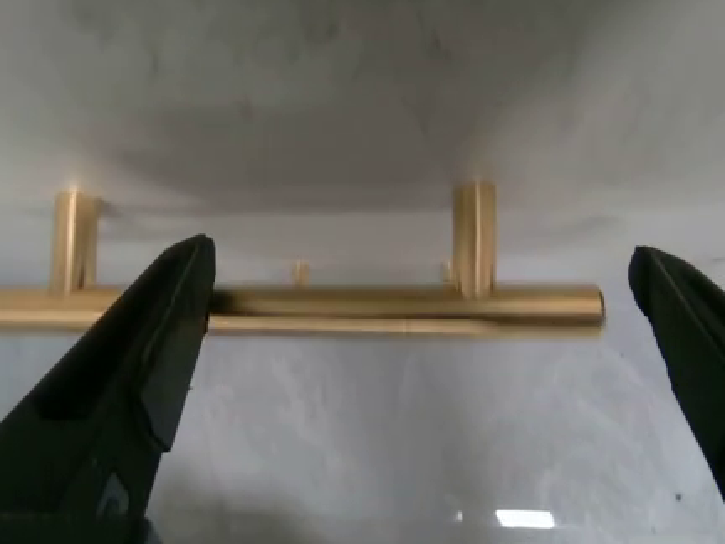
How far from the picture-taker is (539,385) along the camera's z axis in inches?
18.60

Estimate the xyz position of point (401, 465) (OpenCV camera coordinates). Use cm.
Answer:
(3.6, 17.6, 49.6)

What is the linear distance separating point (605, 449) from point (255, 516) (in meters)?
0.326

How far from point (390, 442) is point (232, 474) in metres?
0.154

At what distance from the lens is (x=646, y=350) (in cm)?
45.9

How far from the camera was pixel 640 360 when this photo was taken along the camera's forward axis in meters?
0.459

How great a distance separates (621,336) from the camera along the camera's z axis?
1.513 ft

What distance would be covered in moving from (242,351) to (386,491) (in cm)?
18.5

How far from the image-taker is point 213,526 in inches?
20.77

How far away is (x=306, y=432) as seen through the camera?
510 millimetres

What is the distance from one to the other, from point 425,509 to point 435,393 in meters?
0.109

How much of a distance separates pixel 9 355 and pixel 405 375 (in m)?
0.398

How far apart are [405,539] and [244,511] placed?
15.4 centimetres

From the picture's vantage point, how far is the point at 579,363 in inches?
18.40

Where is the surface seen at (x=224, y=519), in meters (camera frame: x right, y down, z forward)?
(-0.131, 0.236, 0.526)

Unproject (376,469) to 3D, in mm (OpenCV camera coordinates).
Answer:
(14, 180, 500)

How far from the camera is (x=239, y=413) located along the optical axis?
0.521m

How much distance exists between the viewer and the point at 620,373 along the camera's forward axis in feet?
1.516
